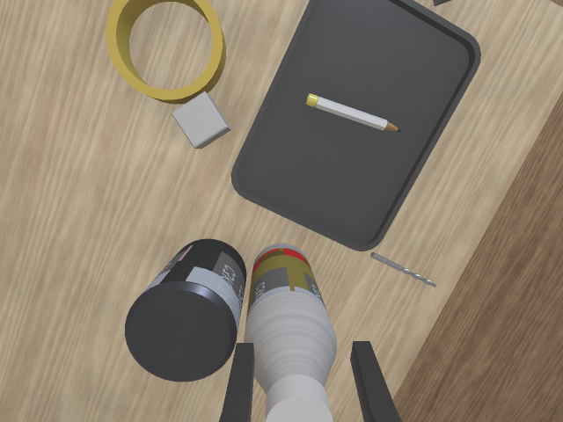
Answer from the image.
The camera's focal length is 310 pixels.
Could you tell me the side and height adjustment to line the gripper up with the tray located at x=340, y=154? Answer in a sentence.
Correction is 4.9 cm right and 2.4 cm up.
Relative to my gripper, is the can on the left or the right? Tell me briefly.
Left, no doubt.
how far is the pencil away from the gripper tips
Tell me briefly.
Around 21.2 cm to the pencil.
What's the distance from the claw tips to the drill bit? Tell me briefly.
Close to 20.9 cm.
how far r the fingers from the roll of tape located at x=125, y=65
Tell me briefly.
About 25.2 cm from the roll of tape.
For alignment with the block located at x=201, y=120, would you move the gripper left or right? Tell me briefly.
left
how far should the hand go to the side and up or down to be in front of the point at x=365, y=145
Reply in plain English.
7.2 cm right and 3.1 cm up to line up with the point at x=365, y=145.
